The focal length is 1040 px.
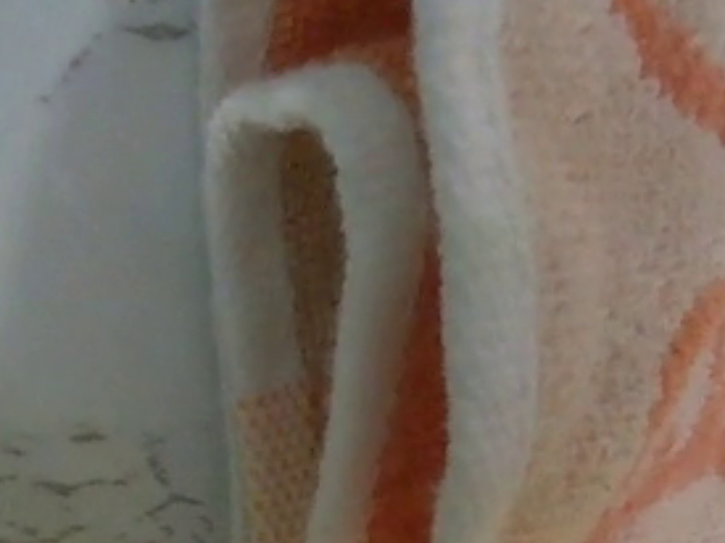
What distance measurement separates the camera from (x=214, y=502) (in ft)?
0.303

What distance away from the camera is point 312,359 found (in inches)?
3.44

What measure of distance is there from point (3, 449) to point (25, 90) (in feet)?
0.093

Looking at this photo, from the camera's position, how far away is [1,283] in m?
0.081

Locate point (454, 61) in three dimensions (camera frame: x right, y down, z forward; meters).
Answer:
(0.006, -0.014, 0.071)

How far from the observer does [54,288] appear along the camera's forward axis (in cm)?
8.3

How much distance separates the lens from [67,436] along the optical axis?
3.34 inches

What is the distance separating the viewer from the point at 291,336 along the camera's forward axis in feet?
0.286

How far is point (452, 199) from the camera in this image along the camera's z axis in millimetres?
71

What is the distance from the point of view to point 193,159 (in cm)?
8.8

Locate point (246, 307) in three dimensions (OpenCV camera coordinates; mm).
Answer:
(-10, 3, 86)

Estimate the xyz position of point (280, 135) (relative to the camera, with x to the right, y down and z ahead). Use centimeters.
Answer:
(-0.6, -1.0, 8.2)

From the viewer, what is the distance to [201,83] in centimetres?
8.7

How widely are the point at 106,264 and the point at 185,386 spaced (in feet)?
0.042
